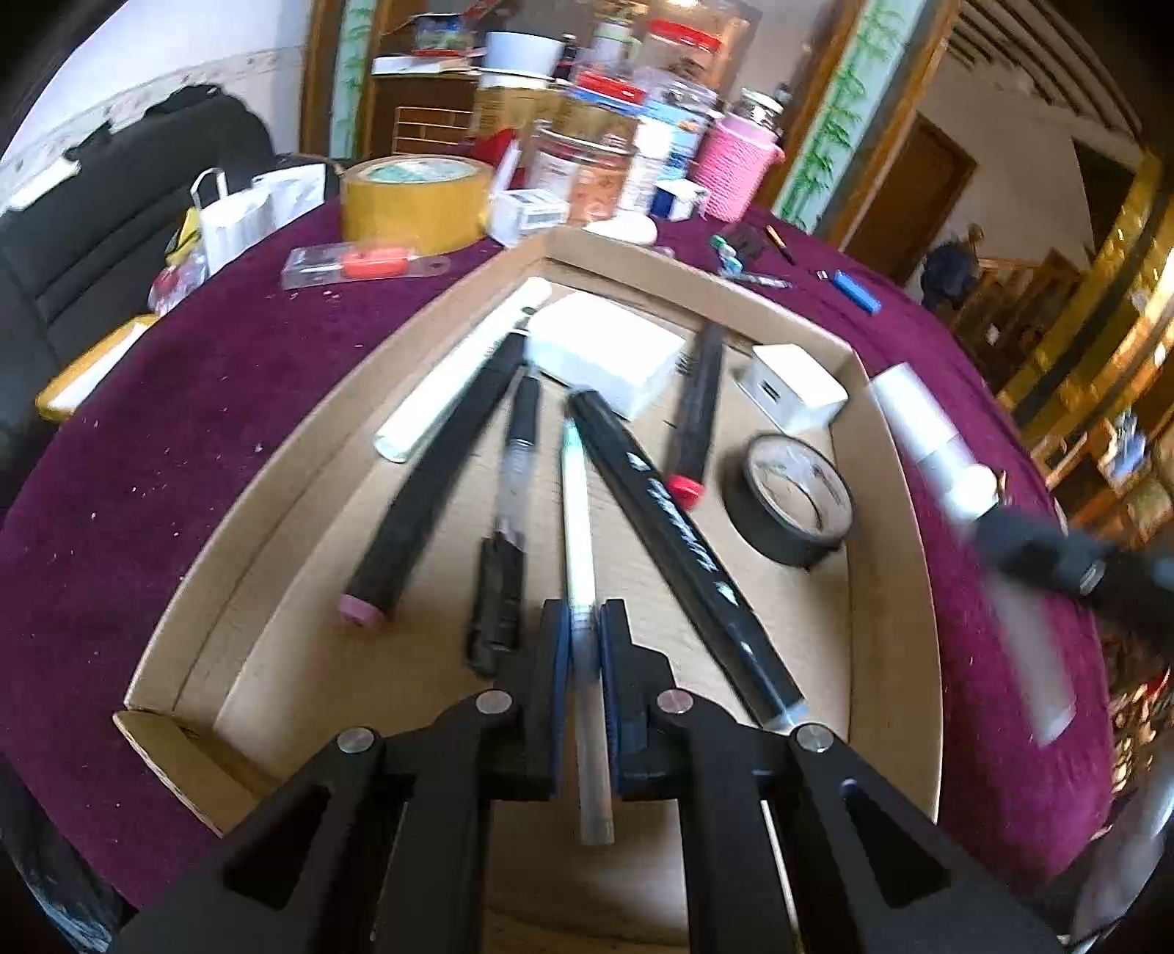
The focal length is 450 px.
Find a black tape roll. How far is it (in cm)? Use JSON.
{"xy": [797, 500], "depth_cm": 18.7}
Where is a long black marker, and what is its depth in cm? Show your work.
Location: (683, 558)
Endpoints: (660, 574), (708, 544)
Span in the image = √((708 - 660)² + (574 - 544)²) = 57 px
True span ≈ 1.8 cm
Depth = focal length · true span / span in the image = 450 · 1.8 / 57 = 14.2 cm
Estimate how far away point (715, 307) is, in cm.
24.6
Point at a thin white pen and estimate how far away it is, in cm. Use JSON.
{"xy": [580, 529], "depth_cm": 14.6}
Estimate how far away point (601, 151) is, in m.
0.262
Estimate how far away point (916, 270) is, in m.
3.563
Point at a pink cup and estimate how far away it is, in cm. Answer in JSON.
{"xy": [738, 180], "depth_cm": 42.6}
